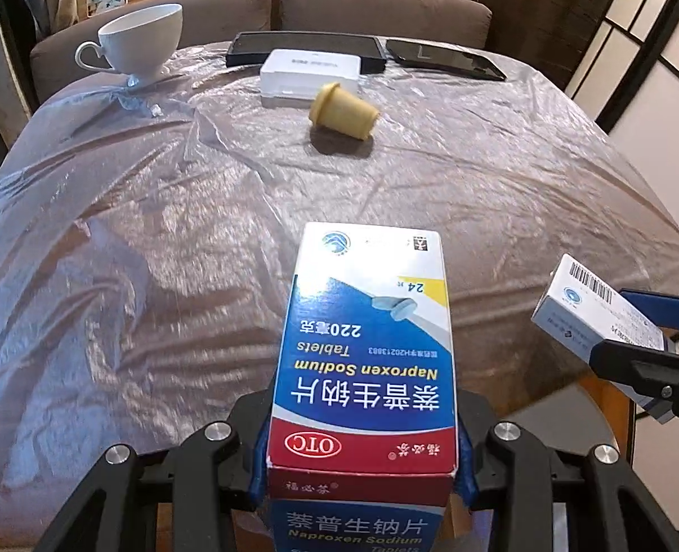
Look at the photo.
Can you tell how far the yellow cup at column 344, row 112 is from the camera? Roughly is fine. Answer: Around 21 centimeters
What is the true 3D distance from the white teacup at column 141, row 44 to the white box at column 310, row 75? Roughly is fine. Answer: Around 16 centimeters
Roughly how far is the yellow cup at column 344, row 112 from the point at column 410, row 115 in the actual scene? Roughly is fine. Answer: Around 8 centimeters
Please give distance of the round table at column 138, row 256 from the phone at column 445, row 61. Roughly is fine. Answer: Around 36 centimeters
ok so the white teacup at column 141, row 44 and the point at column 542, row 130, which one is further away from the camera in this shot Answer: The point at column 542, row 130
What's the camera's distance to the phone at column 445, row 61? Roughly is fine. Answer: Around 32 centimeters
